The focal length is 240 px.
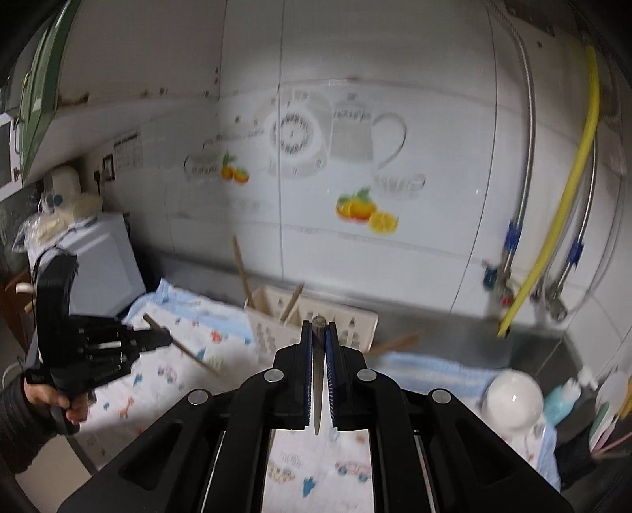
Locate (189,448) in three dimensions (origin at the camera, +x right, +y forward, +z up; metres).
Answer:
(-0.031, 0.042, -0.045)

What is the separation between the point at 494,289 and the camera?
30.2 cm

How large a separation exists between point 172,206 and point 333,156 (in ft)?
1.32

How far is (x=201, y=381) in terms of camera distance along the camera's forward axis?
14.88 inches

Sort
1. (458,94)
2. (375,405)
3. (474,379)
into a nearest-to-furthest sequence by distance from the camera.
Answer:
(375,405) → (458,94) → (474,379)

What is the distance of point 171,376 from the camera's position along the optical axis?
0.38m

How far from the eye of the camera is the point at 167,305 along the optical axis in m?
0.55

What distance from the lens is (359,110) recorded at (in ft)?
0.95

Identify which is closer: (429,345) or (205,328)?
(429,345)

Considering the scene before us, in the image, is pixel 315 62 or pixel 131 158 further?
pixel 131 158

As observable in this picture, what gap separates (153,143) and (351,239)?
1.670 feet

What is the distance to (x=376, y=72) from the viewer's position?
0.25 meters

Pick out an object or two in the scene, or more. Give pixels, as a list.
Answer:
- chopstick (318, 355)

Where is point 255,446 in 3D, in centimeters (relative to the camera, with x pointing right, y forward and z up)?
(-1.5, 4.7, -4.4)

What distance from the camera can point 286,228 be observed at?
0.42 meters

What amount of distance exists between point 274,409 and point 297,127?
37.2 cm

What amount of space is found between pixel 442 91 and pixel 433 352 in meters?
0.46

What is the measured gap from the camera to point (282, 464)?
0.861 ft
